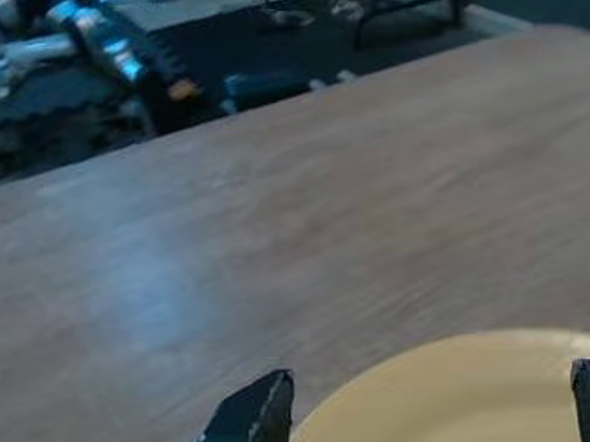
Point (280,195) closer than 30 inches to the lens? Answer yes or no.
Yes
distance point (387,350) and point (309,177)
7.4 inches
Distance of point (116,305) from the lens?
15.4 inches
